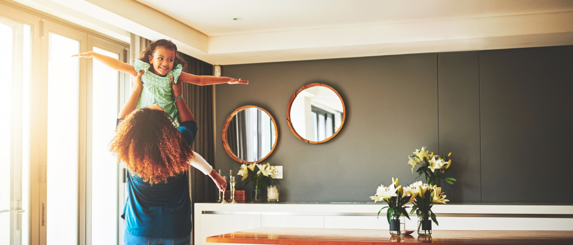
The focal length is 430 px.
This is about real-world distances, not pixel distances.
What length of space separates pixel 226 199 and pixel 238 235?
1.76 m

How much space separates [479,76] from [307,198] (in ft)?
6.23

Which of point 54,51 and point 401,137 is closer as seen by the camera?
point 54,51

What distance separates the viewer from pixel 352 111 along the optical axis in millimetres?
3998

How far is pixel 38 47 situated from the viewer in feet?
9.07

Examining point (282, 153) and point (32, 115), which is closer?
point (32, 115)

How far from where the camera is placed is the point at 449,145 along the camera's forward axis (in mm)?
3783

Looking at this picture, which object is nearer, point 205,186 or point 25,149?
point 25,149

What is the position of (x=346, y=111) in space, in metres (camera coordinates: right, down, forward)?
(0.57, -0.10, 4.01)

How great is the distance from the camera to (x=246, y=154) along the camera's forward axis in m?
4.19

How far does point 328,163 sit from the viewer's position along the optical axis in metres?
4.02

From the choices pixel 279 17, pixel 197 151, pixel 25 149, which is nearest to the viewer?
pixel 25 149

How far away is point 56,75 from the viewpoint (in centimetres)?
296

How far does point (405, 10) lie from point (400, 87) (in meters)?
0.88

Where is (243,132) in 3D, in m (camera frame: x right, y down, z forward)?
(-0.43, 0.10, 4.21)

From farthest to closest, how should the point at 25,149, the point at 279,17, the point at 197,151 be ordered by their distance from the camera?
the point at 197,151 → the point at 279,17 → the point at 25,149

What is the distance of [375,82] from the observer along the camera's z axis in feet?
13.0

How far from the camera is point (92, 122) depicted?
3.26 metres

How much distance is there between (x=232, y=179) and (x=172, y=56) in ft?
6.86

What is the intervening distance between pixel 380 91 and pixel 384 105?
0.13 meters

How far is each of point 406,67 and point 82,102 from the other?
2.73 meters

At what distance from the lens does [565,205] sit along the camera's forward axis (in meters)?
3.36

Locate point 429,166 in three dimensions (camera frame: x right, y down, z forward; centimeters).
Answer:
(121, 38, 360)
